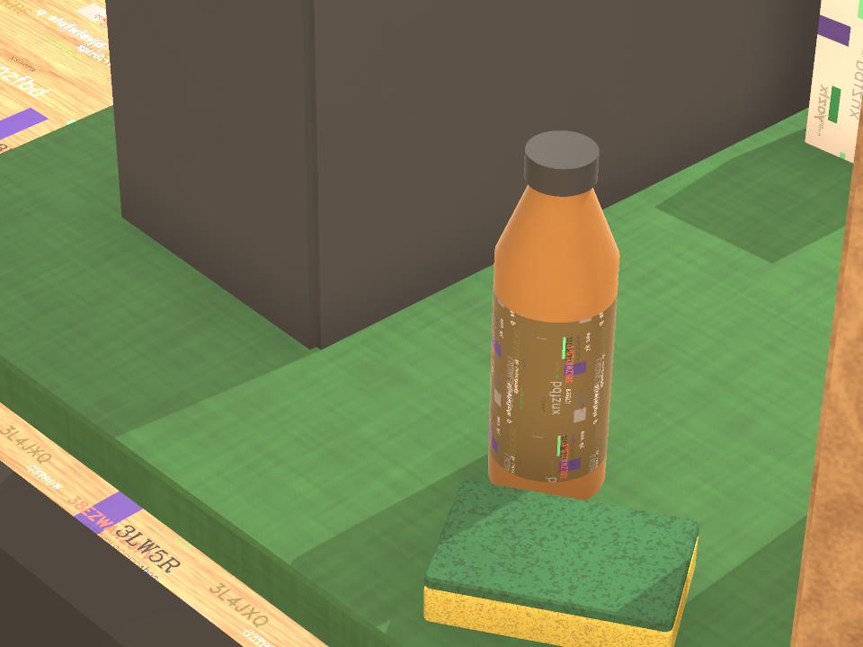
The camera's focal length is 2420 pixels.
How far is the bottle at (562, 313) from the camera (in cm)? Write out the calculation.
Actual span ≈ 5.1 cm
Edges: (493, 310), (615, 317)
Apparent span = √((615 − 493)² + (317 − 310)²) = 122 px
Distance = focal length × actual span ÷ apparent span = 2420 × 5.1 ÷ 122 = 101.2 cm
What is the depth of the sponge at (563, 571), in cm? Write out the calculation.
Actual span ≈ 10.4 cm
Edges: (434, 549), (686, 593)
Apparent span = √((686 − 434)² + (593 − 549)²) = 256 px
Distance = focal length × actual span ÷ apparent span = 2420 × 10.4 ÷ 256 = 98.3 cm
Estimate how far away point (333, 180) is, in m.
1.100
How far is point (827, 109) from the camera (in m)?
1.285
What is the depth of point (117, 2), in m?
1.159
